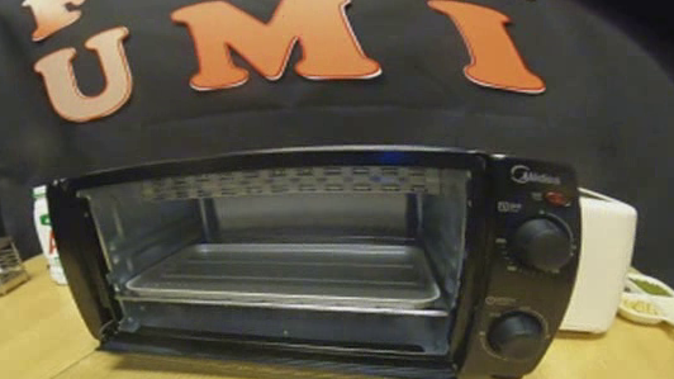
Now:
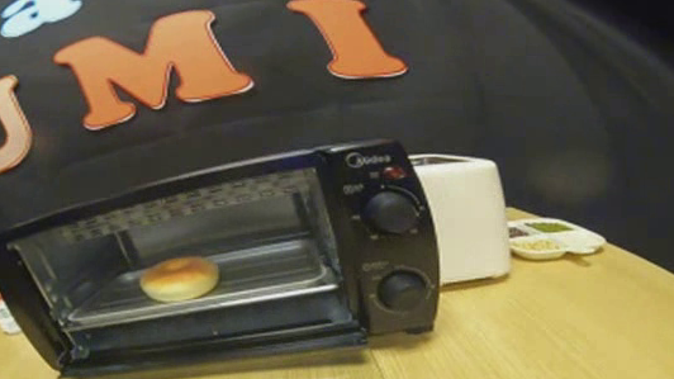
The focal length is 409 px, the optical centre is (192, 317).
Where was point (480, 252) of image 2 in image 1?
[594, 305]
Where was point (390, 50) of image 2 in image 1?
[531, 66]
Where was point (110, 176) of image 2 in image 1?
[207, 142]
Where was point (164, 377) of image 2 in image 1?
[215, 371]
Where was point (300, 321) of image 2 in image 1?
[386, 342]
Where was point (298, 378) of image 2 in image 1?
out of view
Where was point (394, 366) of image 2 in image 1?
out of view
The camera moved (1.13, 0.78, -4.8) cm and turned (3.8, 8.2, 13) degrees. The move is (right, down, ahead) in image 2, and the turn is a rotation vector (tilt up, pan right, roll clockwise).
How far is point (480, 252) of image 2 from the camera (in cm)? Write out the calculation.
Same point in image 1: (594, 305)
Lens distortion: too large to triangulate
Depth ≈ 31.6 cm
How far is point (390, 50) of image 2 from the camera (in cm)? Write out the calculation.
Same point in image 1: (531, 66)
Lens distortion: too large to triangulate
Depth ≈ 52.8 cm
